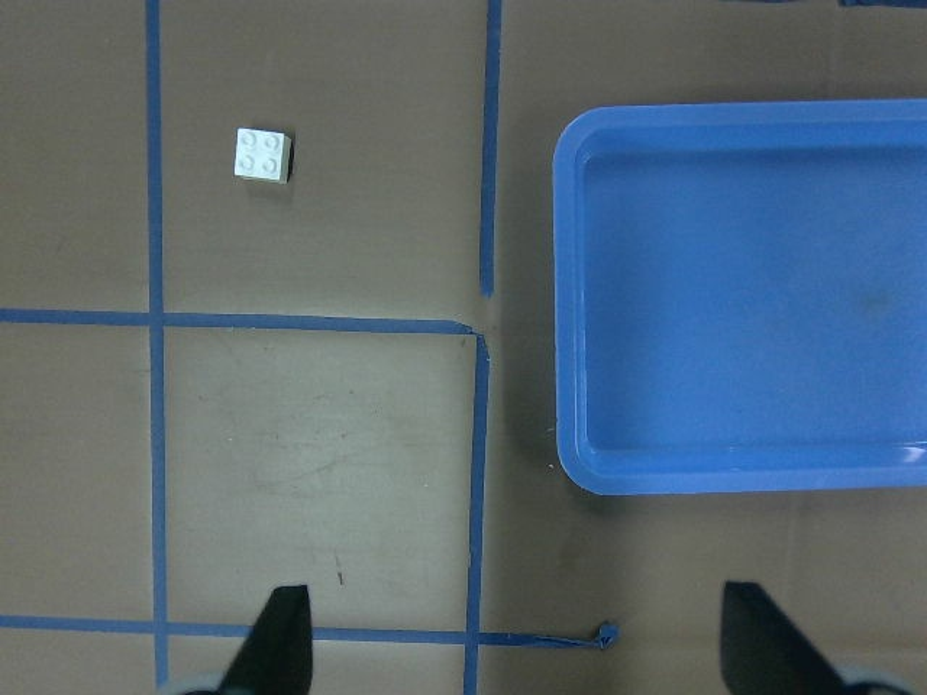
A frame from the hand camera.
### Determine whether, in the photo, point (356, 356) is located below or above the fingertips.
Above.

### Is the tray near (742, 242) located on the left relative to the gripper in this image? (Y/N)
N

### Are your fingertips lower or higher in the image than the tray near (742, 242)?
Lower.

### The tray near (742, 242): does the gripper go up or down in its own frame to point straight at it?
Up.

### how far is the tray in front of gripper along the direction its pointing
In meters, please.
About 0.335 meters.

